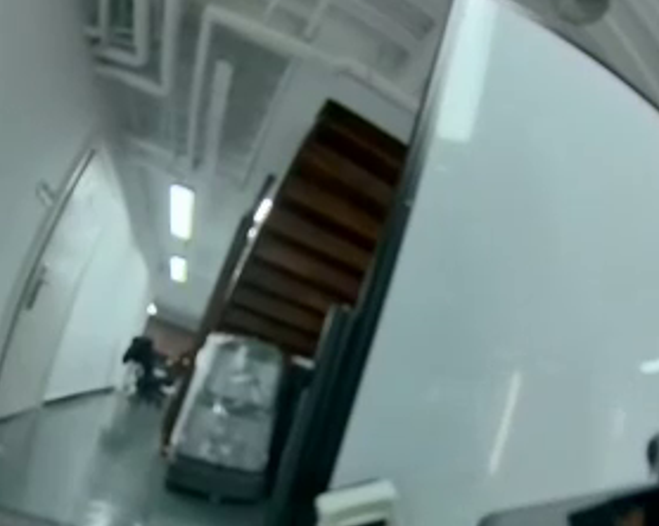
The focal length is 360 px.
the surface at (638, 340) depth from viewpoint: 0.34 m.
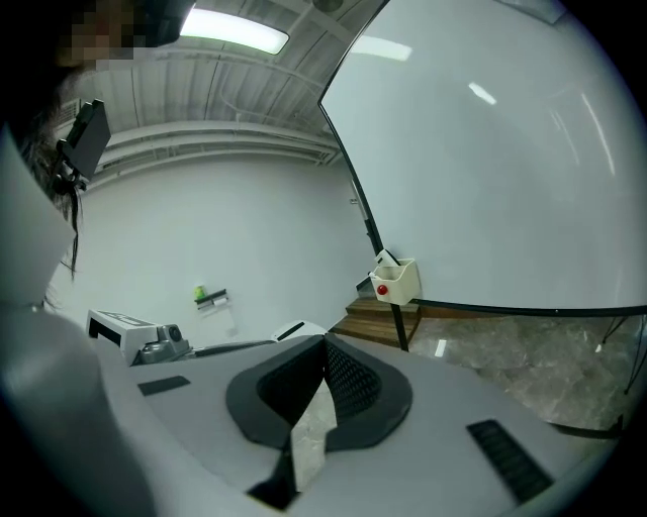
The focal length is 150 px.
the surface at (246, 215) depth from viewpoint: 1.57 m.
